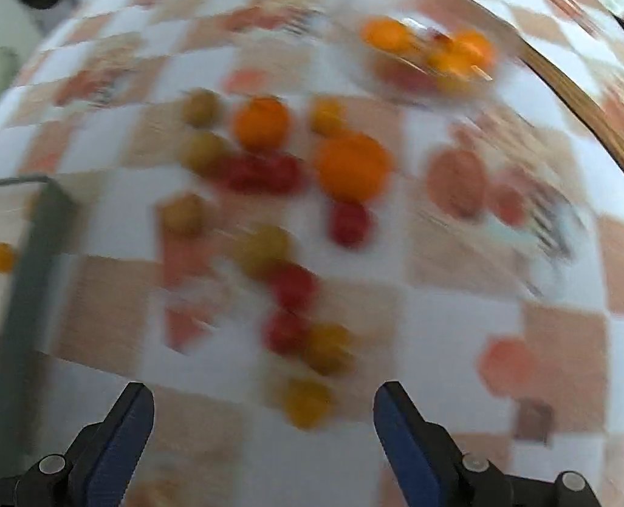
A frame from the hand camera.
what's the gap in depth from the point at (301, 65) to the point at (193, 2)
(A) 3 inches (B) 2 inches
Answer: (A) 3 inches
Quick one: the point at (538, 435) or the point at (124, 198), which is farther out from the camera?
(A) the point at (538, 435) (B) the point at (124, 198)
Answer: (B) the point at (124, 198)
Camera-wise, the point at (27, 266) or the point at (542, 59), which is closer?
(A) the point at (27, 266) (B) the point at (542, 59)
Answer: (A) the point at (27, 266)
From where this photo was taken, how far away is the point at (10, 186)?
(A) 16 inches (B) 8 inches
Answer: (B) 8 inches
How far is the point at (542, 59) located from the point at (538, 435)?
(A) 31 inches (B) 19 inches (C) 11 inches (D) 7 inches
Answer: (C) 11 inches
